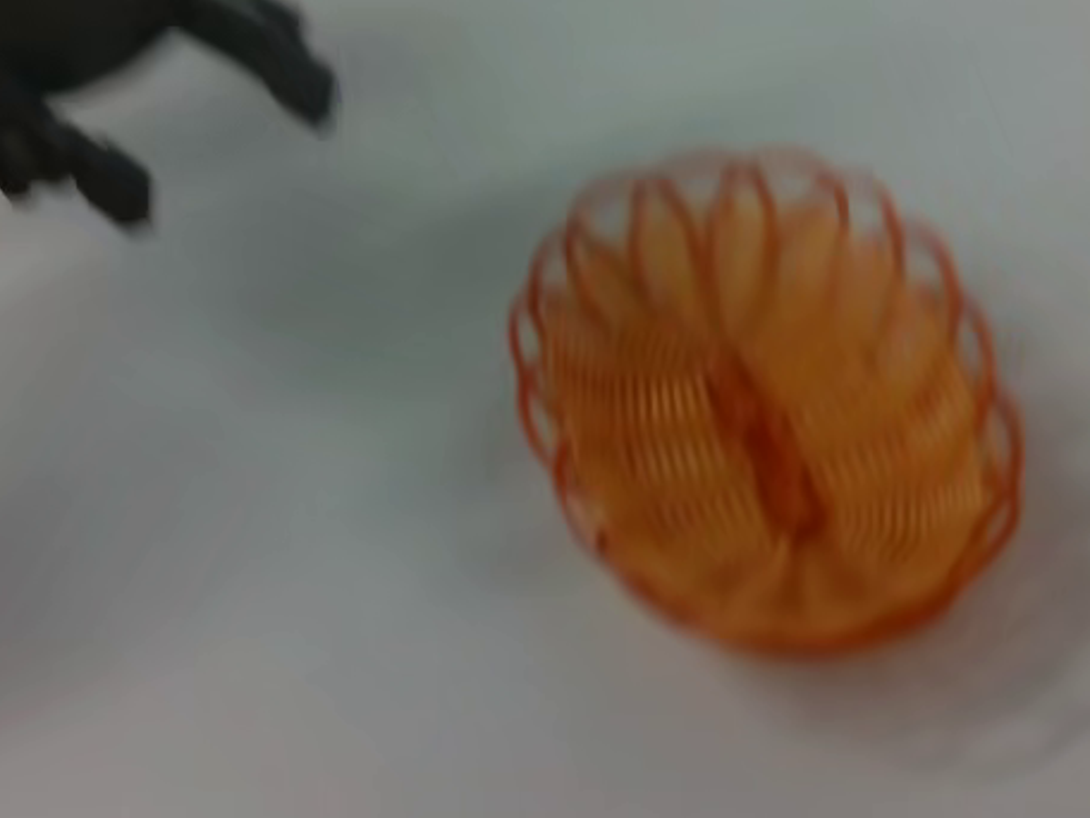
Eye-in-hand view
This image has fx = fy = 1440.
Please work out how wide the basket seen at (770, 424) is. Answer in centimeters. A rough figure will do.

15 cm

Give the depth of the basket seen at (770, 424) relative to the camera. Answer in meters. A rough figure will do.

0.44 m

